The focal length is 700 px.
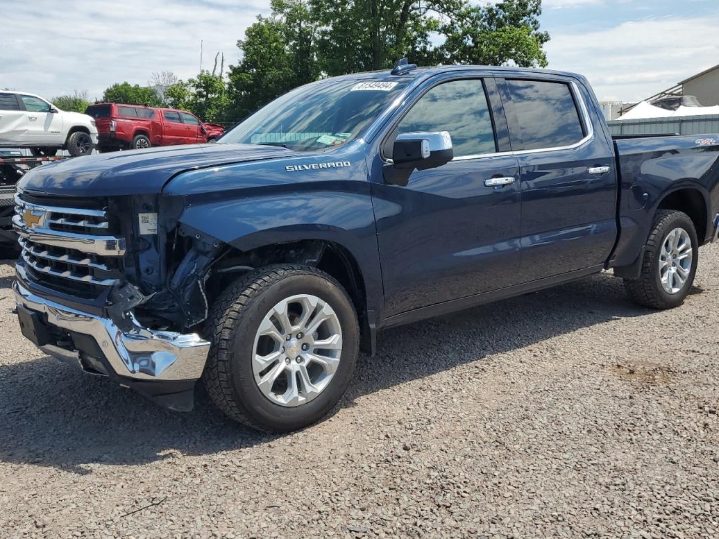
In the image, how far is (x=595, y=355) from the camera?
15.9 feet

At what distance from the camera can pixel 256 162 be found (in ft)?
12.0

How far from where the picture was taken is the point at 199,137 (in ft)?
93.4

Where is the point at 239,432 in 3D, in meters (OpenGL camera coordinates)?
(-0.64, -0.86, -3.78)

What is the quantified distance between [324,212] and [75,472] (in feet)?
5.72

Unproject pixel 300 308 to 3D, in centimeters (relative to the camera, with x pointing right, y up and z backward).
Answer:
(-31, -21, -378)

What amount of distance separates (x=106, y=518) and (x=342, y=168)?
2.05 metres

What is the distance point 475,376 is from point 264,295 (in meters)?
1.70

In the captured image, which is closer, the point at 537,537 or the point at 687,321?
the point at 537,537

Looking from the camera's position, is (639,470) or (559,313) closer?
(639,470)

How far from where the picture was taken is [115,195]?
11.1 ft

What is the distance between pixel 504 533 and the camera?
2758mm

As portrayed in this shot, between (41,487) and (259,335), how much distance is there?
1177mm

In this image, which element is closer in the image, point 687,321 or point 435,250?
point 435,250

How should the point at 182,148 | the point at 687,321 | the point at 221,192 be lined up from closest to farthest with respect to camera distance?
the point at 221,192 → the point at 182,148 → the point at 687,321

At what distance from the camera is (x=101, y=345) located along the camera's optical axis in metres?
3.38

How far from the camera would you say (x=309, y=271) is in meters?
3.69

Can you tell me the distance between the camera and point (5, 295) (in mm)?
7307

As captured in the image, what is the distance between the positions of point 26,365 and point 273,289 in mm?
2421

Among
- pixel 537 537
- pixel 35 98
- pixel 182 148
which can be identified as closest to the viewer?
pixel 537 537

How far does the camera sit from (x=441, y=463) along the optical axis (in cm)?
336

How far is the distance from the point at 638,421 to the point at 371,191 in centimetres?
190

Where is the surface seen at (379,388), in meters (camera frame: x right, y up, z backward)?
(0.13, -0.74, -4.41)
